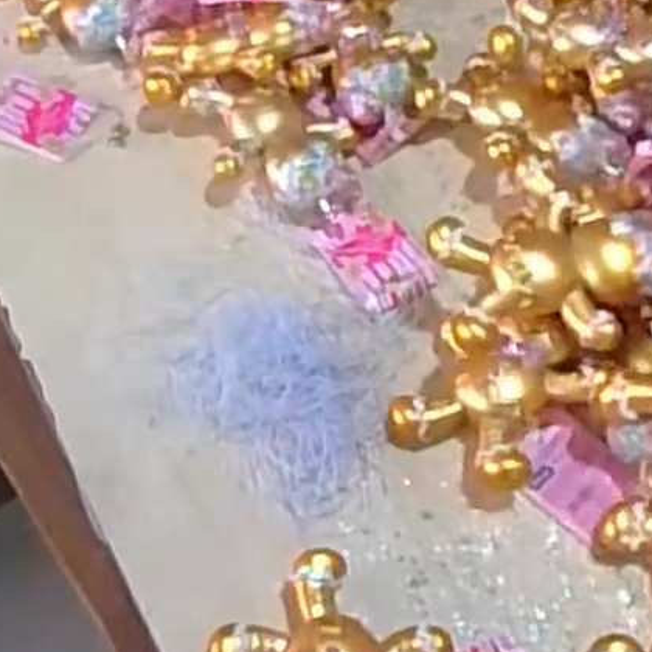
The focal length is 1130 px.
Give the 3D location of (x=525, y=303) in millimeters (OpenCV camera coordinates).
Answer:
(90, -10, 525)

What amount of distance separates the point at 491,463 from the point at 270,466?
0.101 metres

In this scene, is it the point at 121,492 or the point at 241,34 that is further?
the point at 241,34

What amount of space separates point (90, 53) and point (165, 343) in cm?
21.2

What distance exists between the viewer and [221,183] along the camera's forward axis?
62.3 cm

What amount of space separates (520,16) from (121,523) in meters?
0.355

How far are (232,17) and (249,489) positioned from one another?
0.280 meters

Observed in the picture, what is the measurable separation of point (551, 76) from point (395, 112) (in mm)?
93

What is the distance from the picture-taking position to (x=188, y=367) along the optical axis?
0.560 metres

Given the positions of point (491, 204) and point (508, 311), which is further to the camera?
point (491, 204)

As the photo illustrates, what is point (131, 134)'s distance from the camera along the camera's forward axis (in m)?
0.646

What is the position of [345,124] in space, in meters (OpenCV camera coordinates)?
(0.010, -0.112, 0.631)

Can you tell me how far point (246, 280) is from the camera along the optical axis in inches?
23.48

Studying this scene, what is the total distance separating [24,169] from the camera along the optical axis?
63.3 cm

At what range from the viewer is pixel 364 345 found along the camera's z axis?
57.3 centimetres

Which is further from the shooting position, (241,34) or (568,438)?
(241,34)

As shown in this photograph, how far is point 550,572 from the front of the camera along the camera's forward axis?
20.27 inches

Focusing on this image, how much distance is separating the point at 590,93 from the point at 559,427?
0.666ft

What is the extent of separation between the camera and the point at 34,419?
84.7 centimetres

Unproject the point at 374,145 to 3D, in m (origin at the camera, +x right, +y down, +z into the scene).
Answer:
(0.027, -0.101, 0.636)

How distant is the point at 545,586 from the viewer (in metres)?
0.513
